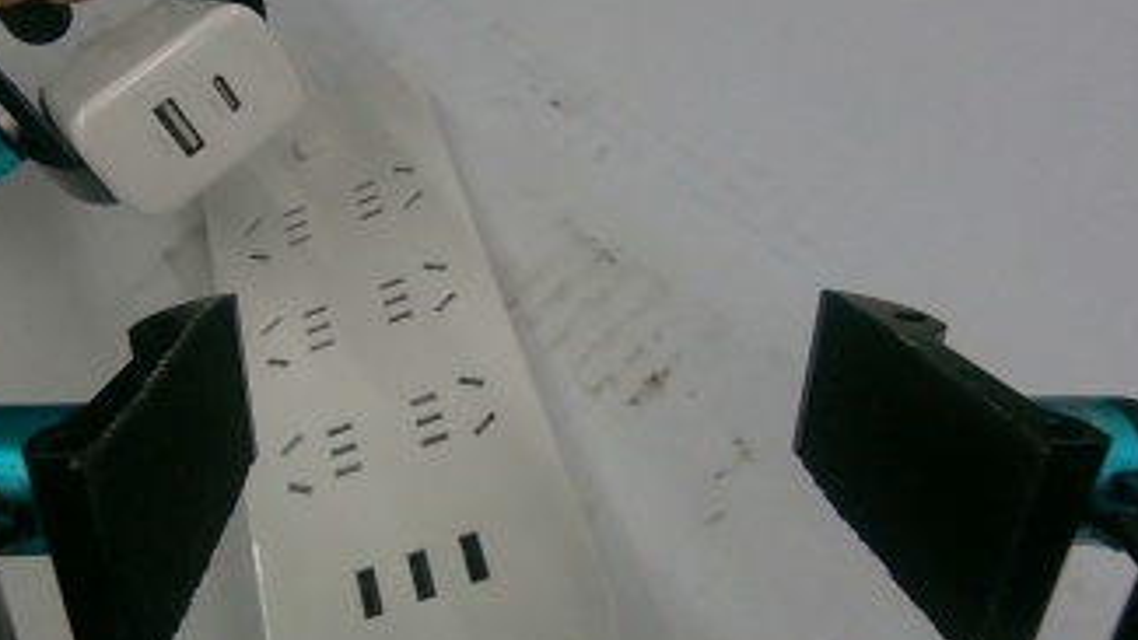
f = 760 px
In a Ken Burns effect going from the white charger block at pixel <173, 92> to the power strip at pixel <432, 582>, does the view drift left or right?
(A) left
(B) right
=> B
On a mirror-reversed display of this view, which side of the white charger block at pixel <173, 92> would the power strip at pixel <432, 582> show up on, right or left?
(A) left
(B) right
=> A
